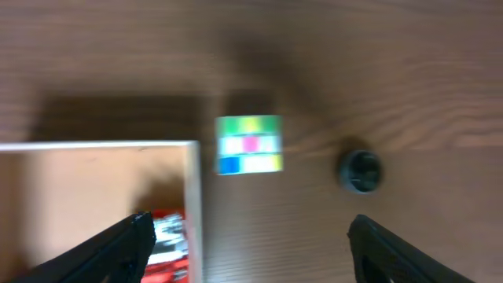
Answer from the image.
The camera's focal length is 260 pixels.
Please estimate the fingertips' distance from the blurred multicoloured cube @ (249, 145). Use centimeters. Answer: 15.4 cm
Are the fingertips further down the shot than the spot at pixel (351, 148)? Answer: yes
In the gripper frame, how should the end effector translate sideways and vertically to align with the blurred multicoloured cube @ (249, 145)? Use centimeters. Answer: 0.1 cm left, then 3.5 cm down
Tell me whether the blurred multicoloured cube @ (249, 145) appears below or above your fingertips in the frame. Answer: above
